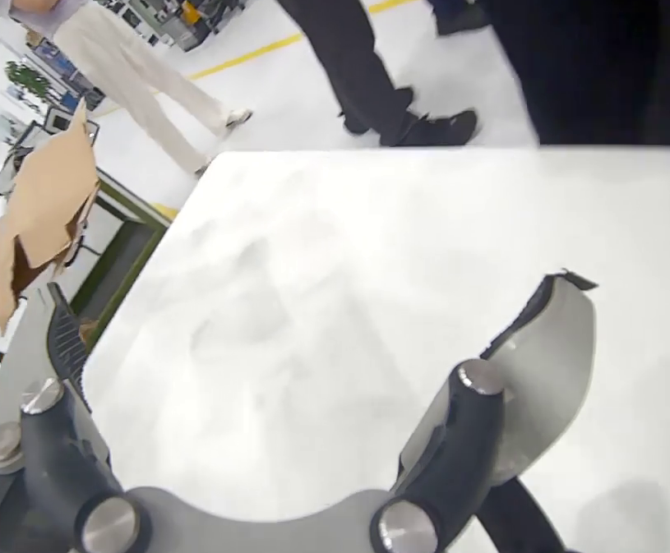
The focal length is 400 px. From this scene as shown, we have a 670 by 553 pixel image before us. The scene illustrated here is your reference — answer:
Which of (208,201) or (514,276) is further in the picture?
(208,201)

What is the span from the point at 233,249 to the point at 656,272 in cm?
48.0

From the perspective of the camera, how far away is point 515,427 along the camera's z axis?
0.084 m

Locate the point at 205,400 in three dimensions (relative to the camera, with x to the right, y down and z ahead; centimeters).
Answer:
(-16.0, 15.2, 46.5)

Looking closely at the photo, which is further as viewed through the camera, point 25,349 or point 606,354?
point 606,354

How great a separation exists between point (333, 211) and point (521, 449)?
43.3 cm

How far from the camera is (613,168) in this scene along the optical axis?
336 millimetres

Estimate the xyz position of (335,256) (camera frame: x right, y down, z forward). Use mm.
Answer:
(-3, -24, 459)

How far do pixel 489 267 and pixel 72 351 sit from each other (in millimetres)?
329

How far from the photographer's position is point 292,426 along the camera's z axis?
0.385 metres

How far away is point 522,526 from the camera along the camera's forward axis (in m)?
0.082

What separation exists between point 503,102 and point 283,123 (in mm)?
1082

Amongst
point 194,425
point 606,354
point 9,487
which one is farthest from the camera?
point 194,425

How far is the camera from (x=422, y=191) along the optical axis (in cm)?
43.5

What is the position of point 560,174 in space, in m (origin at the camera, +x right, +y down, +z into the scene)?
(0.195, -0.090, 0.359)

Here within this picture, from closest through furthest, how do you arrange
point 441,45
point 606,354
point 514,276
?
point 606,354 → point 514,276 → point 441,45

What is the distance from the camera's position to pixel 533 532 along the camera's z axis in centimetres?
8.1

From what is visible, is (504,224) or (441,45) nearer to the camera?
(504,224)

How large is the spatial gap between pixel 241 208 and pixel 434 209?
331mm

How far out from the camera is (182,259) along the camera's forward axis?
0.648m

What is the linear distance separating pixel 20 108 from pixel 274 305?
6.097 m

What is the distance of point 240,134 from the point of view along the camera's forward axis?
2161 mm

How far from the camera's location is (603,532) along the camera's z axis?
23.7 centimetres
